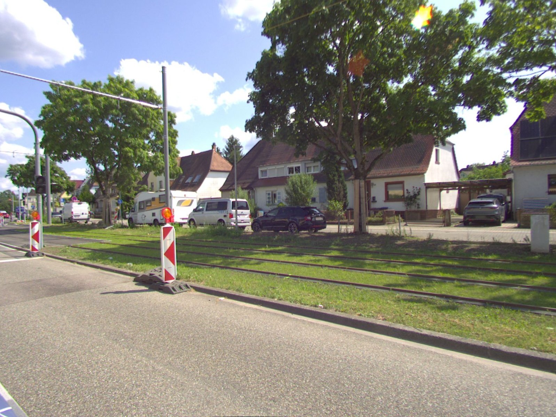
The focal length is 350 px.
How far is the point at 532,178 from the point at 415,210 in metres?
7.18

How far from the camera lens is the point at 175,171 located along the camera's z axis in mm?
30819

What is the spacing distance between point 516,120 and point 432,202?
752 centimetres

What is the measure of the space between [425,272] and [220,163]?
43.3 m

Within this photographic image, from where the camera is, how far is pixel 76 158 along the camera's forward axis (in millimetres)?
31357

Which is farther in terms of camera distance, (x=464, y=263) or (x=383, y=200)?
(x=383, y=200)

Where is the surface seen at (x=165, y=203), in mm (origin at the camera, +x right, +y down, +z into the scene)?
(-8167, -382, 24595)

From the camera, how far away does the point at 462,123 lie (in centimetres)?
1399

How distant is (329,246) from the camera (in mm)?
13414

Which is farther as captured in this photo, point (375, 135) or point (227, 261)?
point (375, 135)

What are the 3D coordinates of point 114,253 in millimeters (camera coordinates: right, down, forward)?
(-6354, 1690, 13007)

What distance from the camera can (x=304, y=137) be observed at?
17.1 meters

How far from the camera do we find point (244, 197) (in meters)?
31.2

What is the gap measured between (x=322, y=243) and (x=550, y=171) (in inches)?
684

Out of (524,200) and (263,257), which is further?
(524,200)

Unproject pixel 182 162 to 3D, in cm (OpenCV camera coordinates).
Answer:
(-1547, -721, 5512)

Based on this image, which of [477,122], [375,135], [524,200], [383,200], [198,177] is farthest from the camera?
[198,177]

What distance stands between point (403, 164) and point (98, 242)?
22729 millimetres

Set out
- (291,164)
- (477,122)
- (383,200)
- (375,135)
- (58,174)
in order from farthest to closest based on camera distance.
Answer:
(58,174), (291,164), (383,200), (375,135), (477,122)

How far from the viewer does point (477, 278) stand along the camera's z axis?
7424 mm

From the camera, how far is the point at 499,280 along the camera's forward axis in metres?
7.10

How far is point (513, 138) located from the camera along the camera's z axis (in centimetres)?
2472

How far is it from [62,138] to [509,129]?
33.2m
